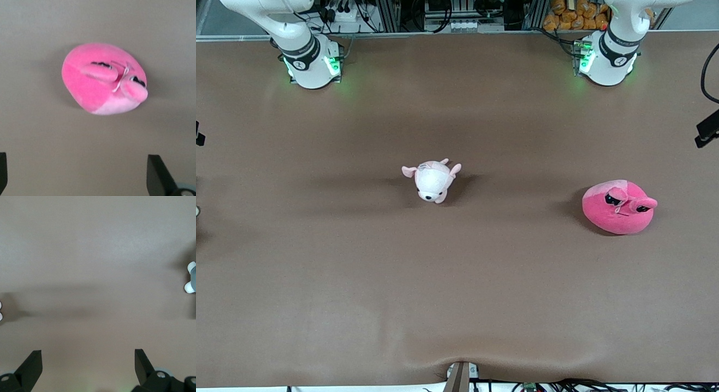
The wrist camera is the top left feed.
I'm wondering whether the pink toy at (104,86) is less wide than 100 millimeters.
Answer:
No
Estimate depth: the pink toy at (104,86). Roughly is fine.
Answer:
Approximately 17 inches
